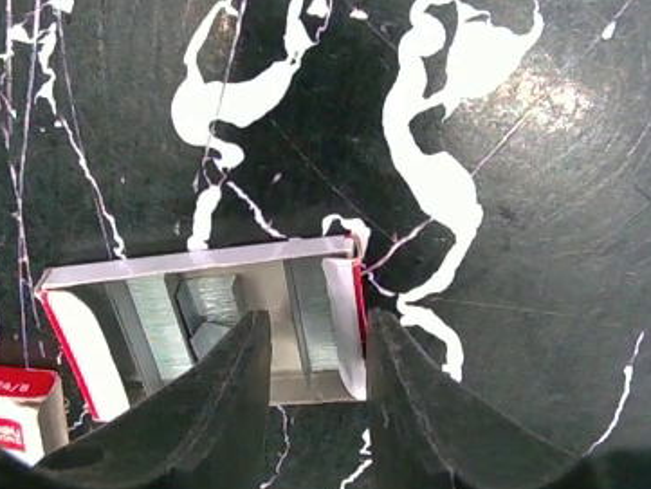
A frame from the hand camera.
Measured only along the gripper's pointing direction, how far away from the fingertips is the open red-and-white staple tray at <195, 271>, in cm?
1.0 cm
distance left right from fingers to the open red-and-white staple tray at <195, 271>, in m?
left: 0.026 m
